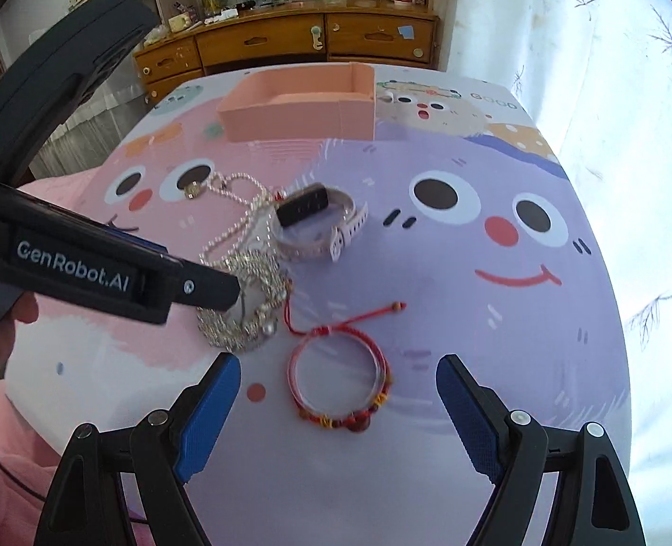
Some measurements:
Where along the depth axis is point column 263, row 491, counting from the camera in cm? 13.3
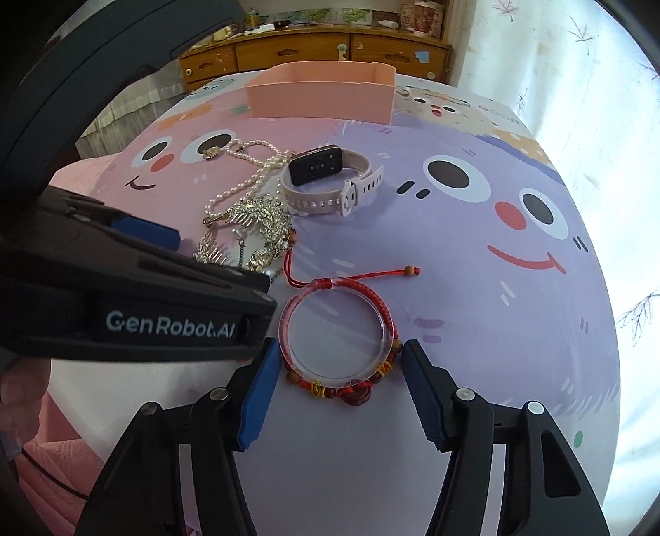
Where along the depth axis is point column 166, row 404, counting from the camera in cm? 10.9
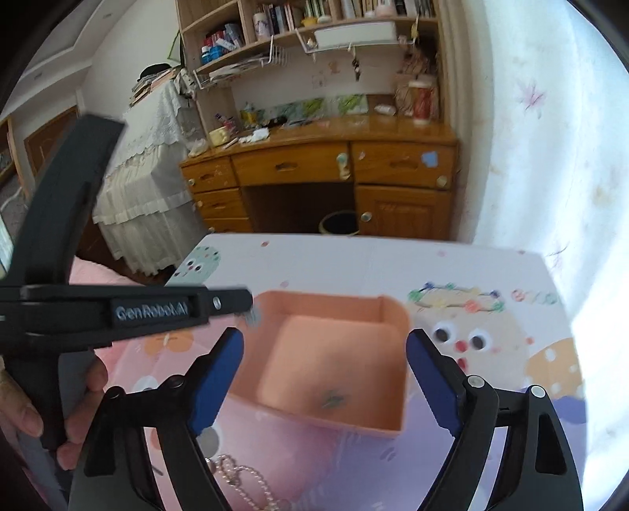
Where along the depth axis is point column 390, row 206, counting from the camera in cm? 81.3
